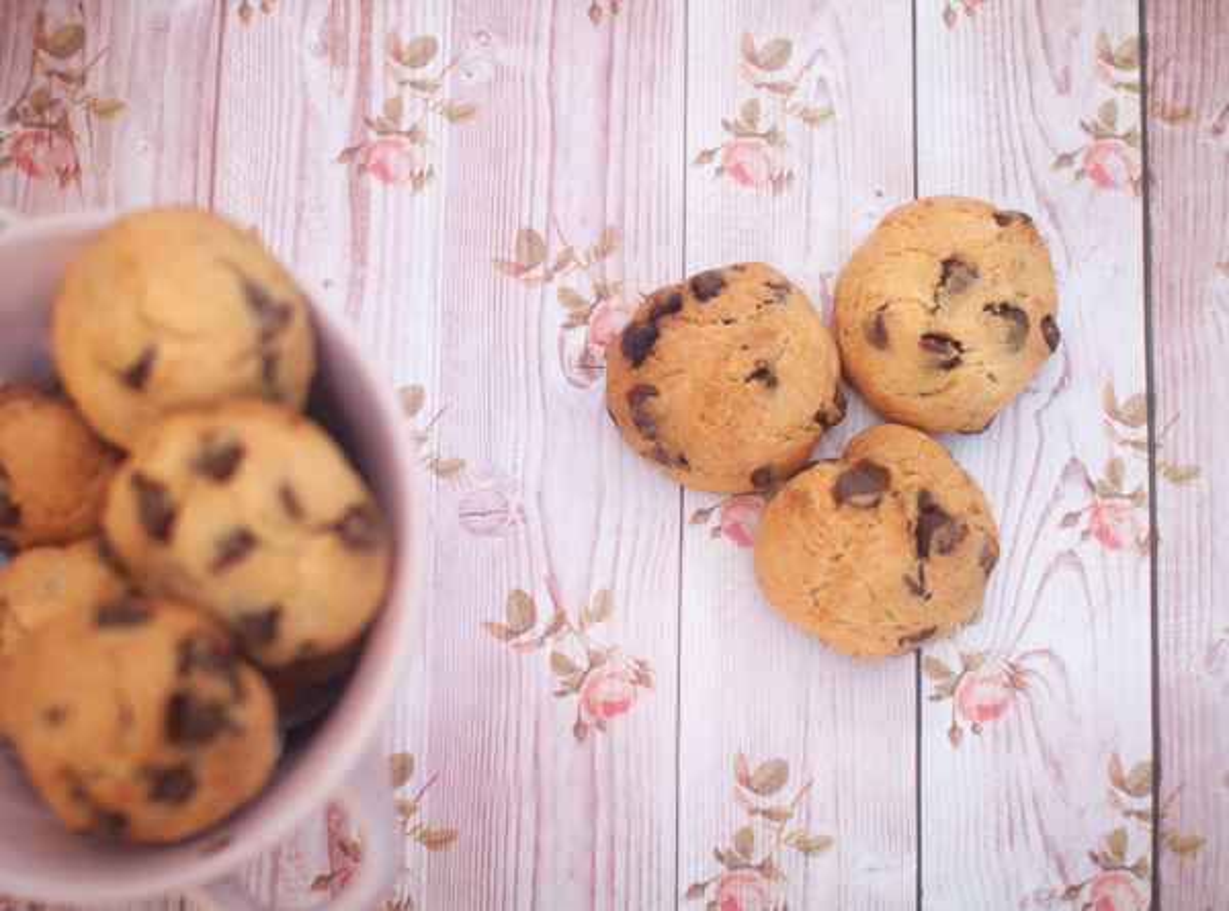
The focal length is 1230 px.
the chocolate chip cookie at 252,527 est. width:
2 in
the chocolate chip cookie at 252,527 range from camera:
9 in
